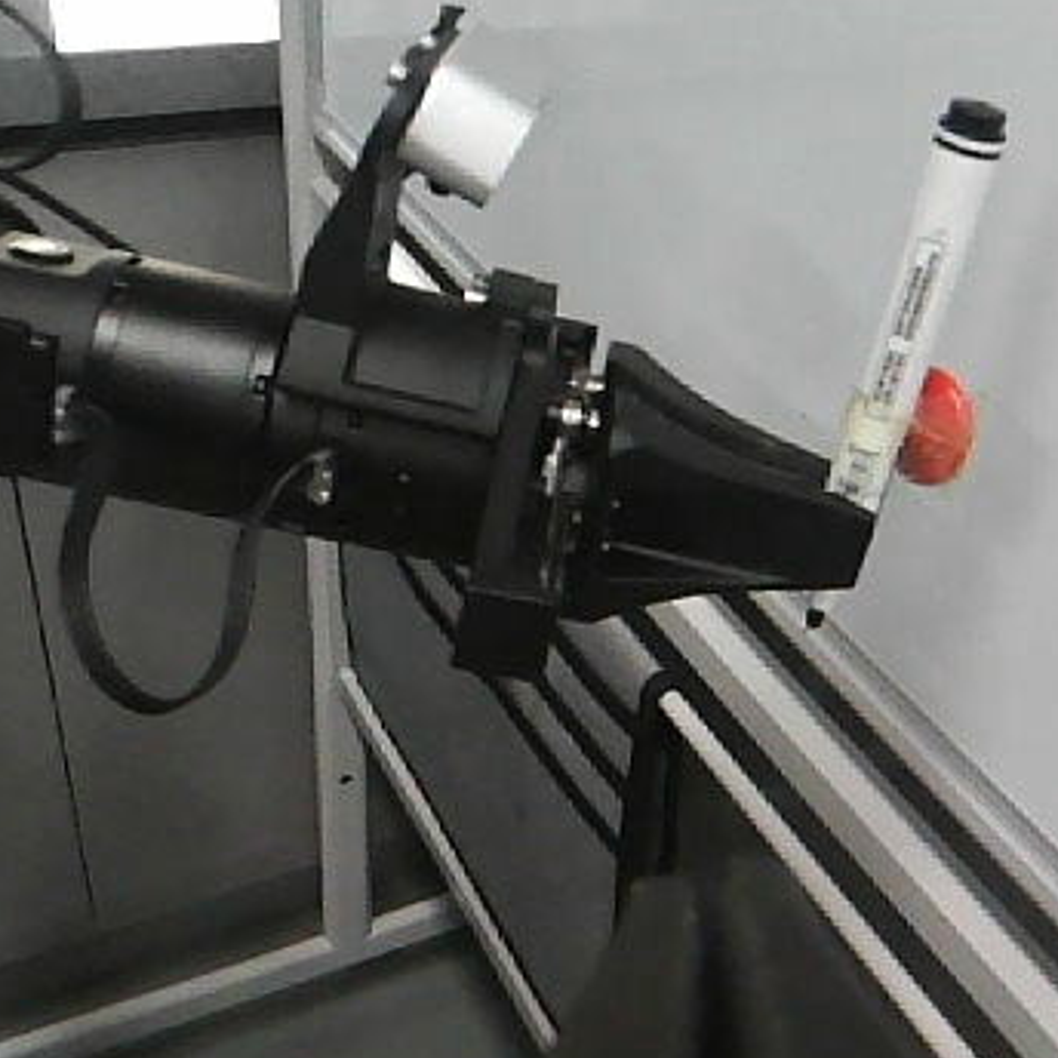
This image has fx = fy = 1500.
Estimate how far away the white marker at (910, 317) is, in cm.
33.3
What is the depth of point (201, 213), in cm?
93.8
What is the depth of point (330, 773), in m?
1.17
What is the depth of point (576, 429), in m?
0.33
